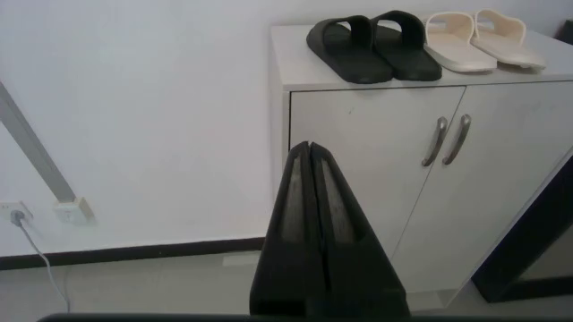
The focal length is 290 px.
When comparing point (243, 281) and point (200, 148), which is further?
point (243, 281)

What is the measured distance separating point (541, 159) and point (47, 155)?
91.0 cm

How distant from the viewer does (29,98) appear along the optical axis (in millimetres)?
534

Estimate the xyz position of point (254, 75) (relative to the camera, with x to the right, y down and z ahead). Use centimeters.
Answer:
(-5.7, -16.9, 55.3)

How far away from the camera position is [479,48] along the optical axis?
0.386 m

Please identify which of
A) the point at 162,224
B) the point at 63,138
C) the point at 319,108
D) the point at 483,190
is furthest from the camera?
the point at 162,224

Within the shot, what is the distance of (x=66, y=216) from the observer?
0.696m

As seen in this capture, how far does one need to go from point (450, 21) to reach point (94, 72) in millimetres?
591

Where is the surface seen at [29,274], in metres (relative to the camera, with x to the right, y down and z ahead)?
(-0.723, 0.312, 0.814)

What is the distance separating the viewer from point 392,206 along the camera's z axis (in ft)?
1.546

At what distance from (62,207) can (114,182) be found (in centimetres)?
13.8

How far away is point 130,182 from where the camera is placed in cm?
67.8

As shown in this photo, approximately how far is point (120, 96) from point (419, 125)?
52.5 cm

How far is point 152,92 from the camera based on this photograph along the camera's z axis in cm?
55.5

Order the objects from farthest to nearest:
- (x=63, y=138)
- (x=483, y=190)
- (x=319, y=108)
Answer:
(x=63, y=138), (x=483, y=190), (x=319, y=108)

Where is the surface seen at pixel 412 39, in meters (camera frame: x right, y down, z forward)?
(0.171, -0.166, 0.385)

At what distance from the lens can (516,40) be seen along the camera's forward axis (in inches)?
15.36

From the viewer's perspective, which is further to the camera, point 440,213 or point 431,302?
point 431,302

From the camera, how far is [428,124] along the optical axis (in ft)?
1.221

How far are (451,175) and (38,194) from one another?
86.4cm

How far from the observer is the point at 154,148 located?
0.629 metres

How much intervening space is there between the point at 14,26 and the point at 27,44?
27mm
